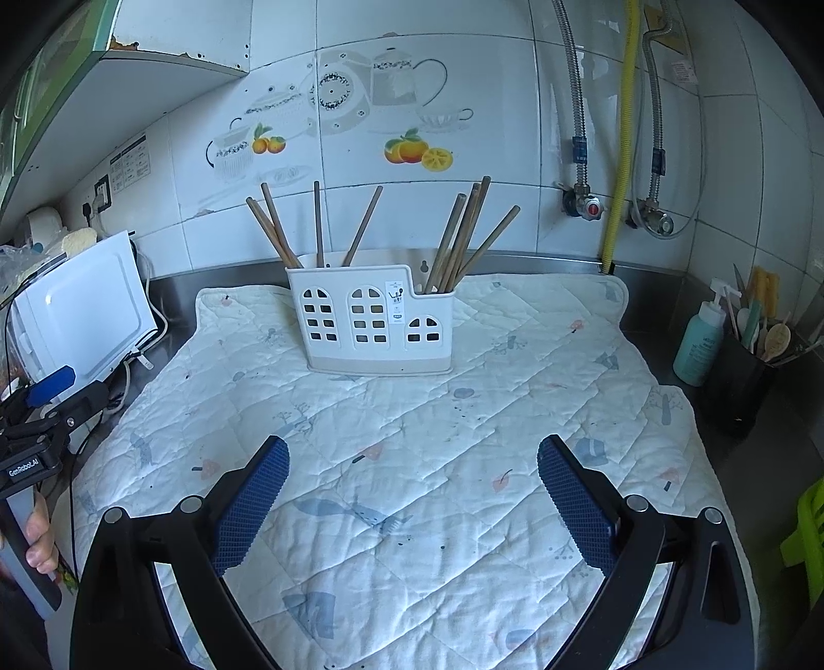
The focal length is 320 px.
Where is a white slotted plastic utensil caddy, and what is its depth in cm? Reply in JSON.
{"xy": [364, 319], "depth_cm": 35.9}
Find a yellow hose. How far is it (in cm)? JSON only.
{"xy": [619, 205], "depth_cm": 37.5}
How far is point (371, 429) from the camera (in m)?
0.321
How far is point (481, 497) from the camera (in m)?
0.244
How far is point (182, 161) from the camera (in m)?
0.408
